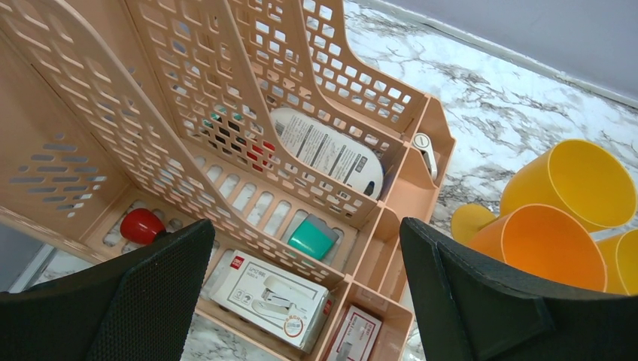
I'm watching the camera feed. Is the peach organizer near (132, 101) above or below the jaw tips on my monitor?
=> The peach organizer near (132, 101) appears above the jaw tips in the picture.
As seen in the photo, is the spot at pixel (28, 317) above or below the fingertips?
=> In the photo, the spot at pixel (28, 317) is below the fingertips.
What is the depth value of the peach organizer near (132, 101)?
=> Its depth is about 0.180 m.
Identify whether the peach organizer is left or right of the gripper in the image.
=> Left, judging by the image.
